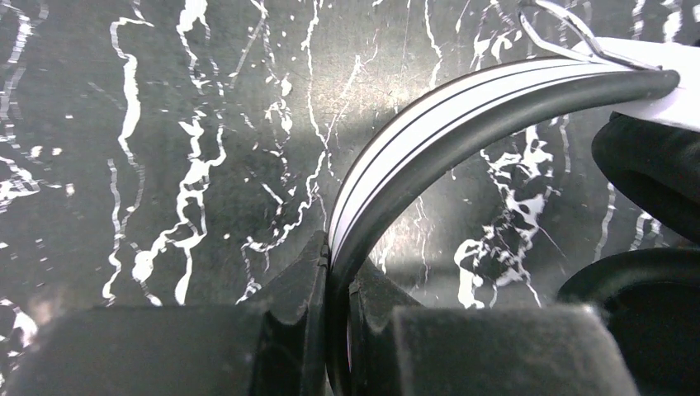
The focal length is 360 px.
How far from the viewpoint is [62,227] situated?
0.222 meters

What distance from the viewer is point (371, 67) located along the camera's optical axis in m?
0.219

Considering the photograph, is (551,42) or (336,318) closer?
(336,318)

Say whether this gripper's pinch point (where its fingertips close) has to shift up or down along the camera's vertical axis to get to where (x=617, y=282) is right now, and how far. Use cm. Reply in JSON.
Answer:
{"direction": "down", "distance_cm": 2.0}

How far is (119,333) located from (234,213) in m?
0.203

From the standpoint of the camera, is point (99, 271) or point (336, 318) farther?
point (99, 271)

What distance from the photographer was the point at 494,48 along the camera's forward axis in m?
0.223

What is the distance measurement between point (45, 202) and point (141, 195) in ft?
0.191

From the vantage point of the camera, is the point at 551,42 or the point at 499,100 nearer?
the point at 499,100

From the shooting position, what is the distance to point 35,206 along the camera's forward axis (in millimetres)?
218

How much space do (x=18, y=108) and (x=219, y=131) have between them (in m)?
0.116

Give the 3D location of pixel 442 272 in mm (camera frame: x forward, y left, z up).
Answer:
(249, -69, -50)

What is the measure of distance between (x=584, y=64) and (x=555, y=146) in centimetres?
16.2

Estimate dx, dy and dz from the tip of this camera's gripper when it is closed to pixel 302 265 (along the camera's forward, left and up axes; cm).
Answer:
(-4.2, 1.0, -0.1)

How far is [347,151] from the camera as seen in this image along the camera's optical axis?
8.96 inches

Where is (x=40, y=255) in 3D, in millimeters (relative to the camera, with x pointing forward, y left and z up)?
(224, 193, -34)

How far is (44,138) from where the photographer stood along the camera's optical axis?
0.694 feet

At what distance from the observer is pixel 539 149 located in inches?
9.36

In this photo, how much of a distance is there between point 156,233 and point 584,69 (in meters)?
0.234

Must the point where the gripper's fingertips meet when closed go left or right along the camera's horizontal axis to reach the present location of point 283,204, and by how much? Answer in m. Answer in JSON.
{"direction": "left", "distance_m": 0.036}

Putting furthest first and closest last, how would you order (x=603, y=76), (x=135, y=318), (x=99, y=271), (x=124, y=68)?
(x=99, y=271) → (x=124, y=68) → (x=603, y=76) → (x=135, y=318)

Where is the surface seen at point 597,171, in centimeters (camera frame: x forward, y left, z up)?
(24.3, -17.5, 2.1)

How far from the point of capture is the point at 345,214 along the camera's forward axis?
4.11 inches

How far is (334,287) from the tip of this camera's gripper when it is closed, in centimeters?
5.6

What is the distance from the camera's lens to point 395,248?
0.795ft

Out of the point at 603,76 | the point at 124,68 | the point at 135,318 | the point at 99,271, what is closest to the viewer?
the point at 135,318

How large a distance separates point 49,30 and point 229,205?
0.460ft
